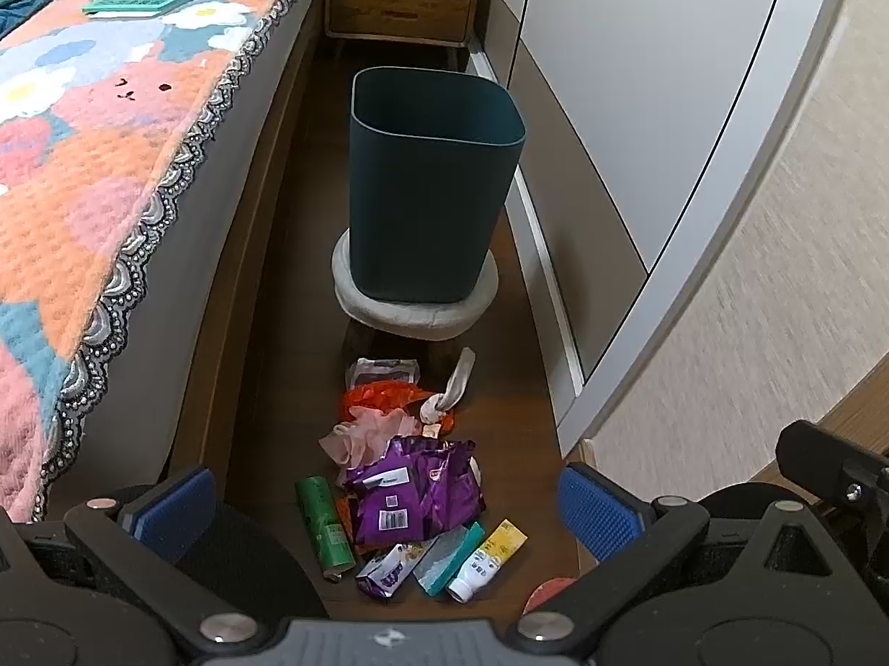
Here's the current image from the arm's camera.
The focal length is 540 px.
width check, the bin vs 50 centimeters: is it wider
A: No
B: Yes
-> A
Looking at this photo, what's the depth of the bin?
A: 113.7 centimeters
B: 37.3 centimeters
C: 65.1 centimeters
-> C
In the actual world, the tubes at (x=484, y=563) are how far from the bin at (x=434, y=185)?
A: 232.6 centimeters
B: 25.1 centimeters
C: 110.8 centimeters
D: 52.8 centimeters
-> D
